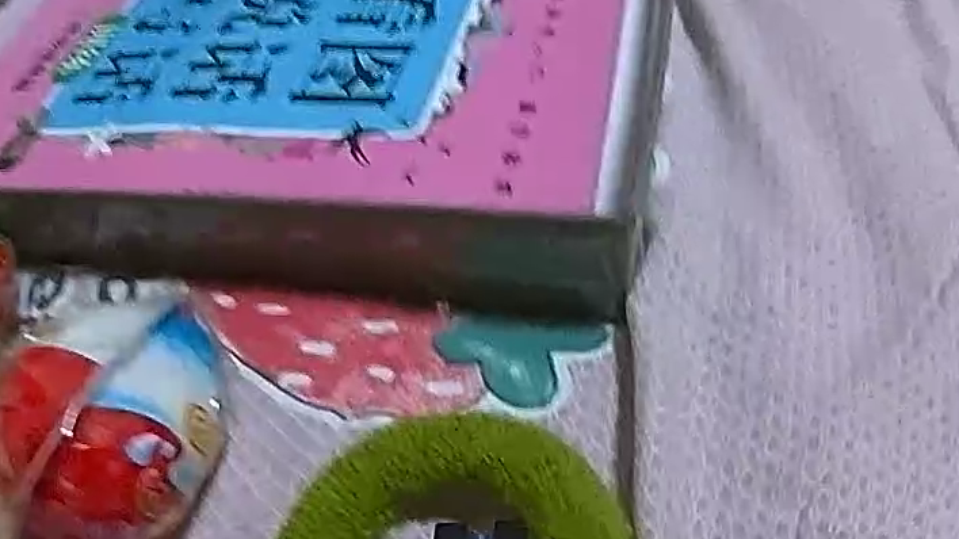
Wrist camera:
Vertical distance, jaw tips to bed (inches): 1.4
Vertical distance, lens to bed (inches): 6.2
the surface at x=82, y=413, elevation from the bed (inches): 1.7
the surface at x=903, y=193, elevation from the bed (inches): 0.0
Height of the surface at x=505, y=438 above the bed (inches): 0.7
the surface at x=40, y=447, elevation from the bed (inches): 1.7
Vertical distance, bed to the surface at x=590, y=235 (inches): 0.7
